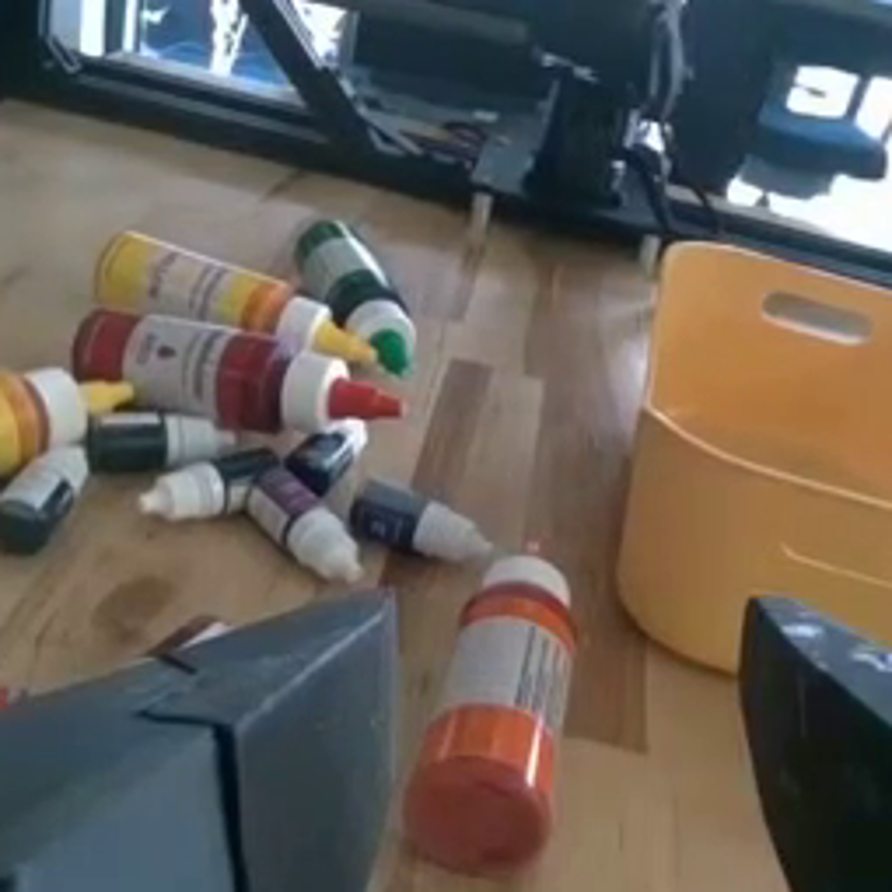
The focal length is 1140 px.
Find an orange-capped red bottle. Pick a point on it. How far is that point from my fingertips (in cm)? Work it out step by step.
Where the fingertips would meet: pixel (582, 642), depth ≈ 10.9 cm
Orange-capped red bottle: pixel (480, 788), depth ≈ 25.7 cm
Ahead = object depth - fingertip depth = 25.7 - 10.9 = 14.8 cm
Right of the fingertips ≈ -0.9 cm
Down from the fingertips ≈ 5.8 cm
Straight-line distance = sqrt(ahead^2 + right^2 + down^2) = sqrt(14.8^2 + (-0.9)^2 + 5.8^2) = 15.9 cm
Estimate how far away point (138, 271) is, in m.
0.44
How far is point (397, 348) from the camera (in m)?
0.48
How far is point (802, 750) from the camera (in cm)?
9.1
